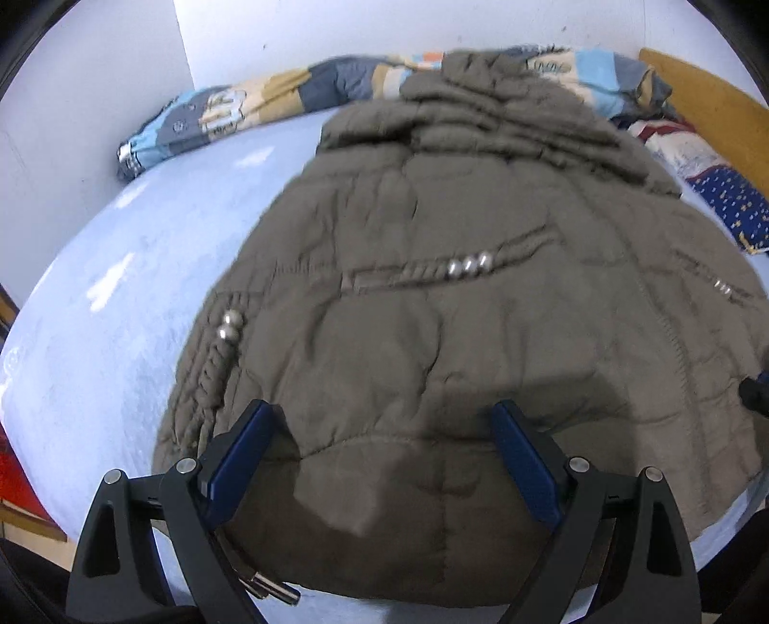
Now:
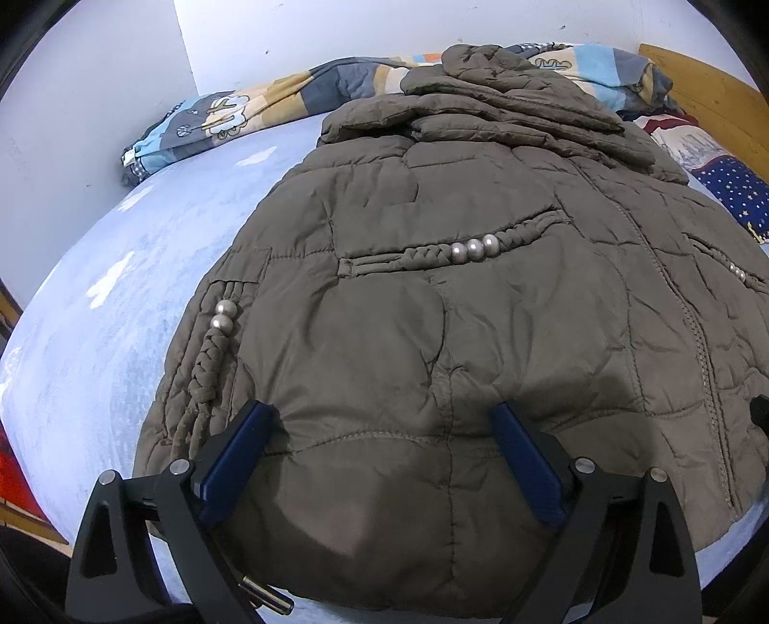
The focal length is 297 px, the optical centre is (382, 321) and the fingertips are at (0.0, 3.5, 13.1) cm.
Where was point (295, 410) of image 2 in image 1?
[298, 412]
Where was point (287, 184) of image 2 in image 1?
[288, 196]
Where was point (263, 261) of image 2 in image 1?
[268, 274]
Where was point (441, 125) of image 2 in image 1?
[440, 137]
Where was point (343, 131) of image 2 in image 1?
[343, 141]
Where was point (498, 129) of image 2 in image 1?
[495, 143]
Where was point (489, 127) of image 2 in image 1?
[486, 141]
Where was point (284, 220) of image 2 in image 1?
[288, 234]
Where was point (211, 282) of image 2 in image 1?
[218, 293]
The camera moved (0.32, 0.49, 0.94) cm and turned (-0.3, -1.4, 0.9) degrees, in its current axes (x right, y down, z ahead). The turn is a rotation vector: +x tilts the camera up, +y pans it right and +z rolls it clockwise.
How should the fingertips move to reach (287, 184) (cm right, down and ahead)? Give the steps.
Match in image 1: (288, 196)
Lens distortion: too large to triangulate
Depth by eye ≈ 19.0 cm
Right of the camera ≈ -6.9 cm
Down from the camera ≈ -9.9 cm
From the fingertips = (right, down, depth) - fingertips = (-6.9, -9.9, 19.0) - (0.0, 3.5, 13.1) = (-6.9, -13.4, 5.9) cm
Between the fingers? no
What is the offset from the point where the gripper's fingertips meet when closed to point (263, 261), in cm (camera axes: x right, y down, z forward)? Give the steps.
Match in image 1: (268, 274)
Lens distortion: too large to triangulate
Depth by eye ≈ 14.5 cm
Right of the camera ≈ -6.3 cm
Down from the camera ≈ -3.2 cm
From the fingertips = (right, down, depth) - fingertips = (-6.3, -3.2, 14.5) - (0.0, 3.5, 13.1) = (-6.3, -6.7, 1.4) cm
Between the fingers? no
